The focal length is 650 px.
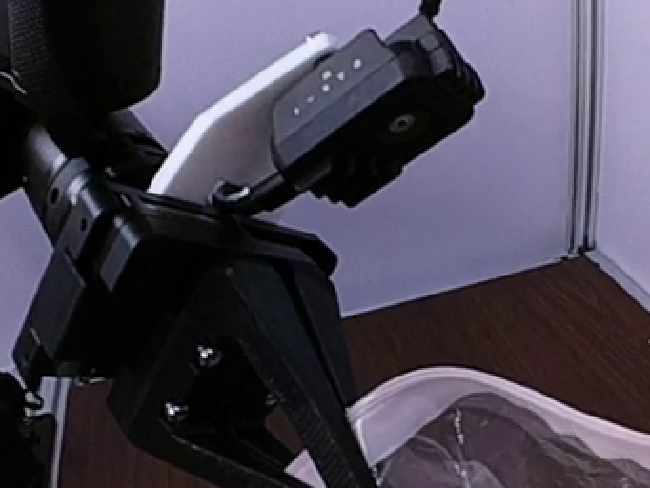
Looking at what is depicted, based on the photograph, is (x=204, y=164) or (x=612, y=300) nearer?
(x=204, y=164)

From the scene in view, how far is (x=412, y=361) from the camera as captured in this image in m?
0.703

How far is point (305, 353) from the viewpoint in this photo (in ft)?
0.543

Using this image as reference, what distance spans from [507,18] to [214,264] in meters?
0.682

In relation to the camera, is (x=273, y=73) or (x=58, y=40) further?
(x=58, y=40)

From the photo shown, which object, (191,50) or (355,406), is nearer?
(355,406)

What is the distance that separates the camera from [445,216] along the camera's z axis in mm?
835

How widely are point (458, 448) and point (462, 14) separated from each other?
66.7 centimetres

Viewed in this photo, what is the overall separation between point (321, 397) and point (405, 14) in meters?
0.629

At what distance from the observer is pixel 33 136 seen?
0.239 meters

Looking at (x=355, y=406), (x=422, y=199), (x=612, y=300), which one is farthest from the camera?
(x=422, y=199)

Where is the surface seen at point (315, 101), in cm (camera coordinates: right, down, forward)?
(-0.3, -3.6, 16.2)

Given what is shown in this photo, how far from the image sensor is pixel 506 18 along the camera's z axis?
2.421 ft

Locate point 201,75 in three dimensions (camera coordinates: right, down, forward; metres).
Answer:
(-0.137, -0.182, 0.682)

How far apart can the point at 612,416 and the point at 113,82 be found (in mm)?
558

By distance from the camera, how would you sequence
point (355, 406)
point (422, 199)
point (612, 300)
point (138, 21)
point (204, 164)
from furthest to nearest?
point (422, 199) > point (612, 300) > point (138, 21) > point (204, 164) > point (355, 406)

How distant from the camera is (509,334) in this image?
717 mm

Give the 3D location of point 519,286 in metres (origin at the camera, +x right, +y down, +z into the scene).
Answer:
(0.246, 0.054, 0.795)

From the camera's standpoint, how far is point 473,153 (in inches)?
31.83

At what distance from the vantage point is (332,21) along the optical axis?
27.21 inches

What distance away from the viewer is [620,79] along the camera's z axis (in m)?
0.729

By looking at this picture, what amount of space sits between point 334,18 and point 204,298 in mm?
584

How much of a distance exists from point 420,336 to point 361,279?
136mm
